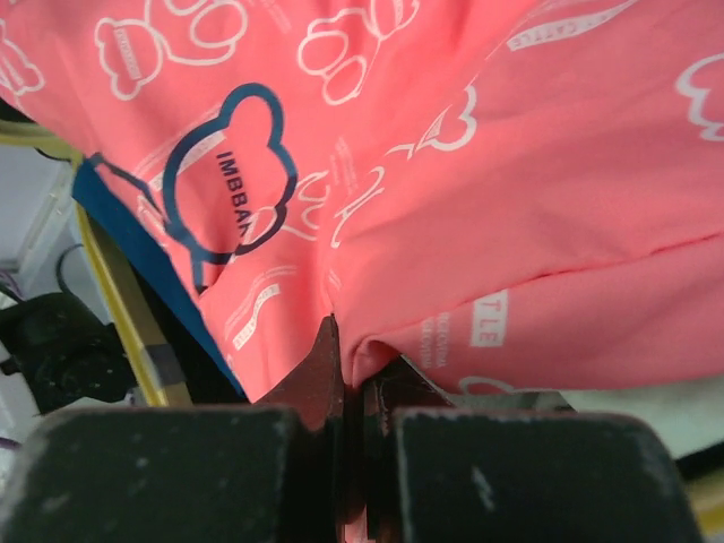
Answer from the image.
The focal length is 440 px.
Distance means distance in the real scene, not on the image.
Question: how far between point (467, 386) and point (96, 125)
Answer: The real-world distance between point (467, 386) and point (96, 125) is approximately 8.0 in.

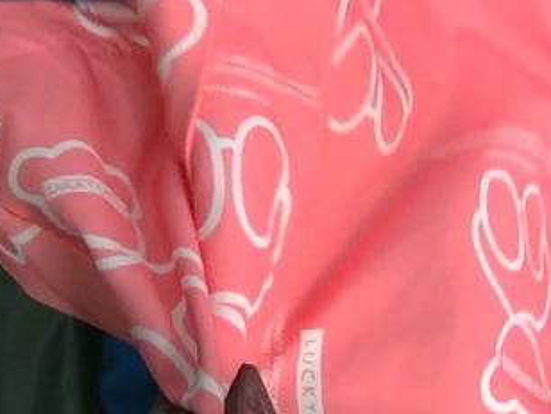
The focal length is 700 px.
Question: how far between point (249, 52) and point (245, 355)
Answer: The real-world distance between point (249, 52) and point (245, 355) is approximately 2.4 in.

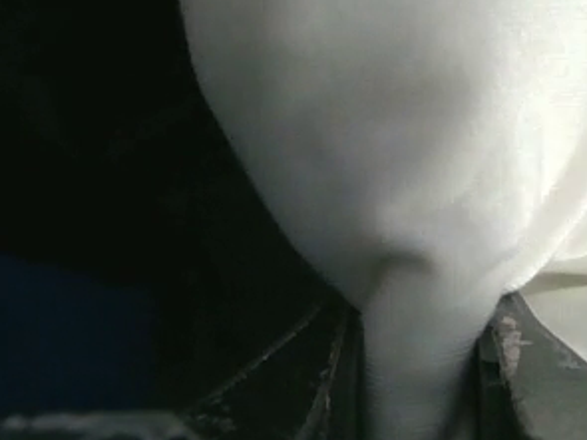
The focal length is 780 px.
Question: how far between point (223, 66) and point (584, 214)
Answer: The real-world distance between point (223, 66) and point (584, 214) is approximately 2.2 in.

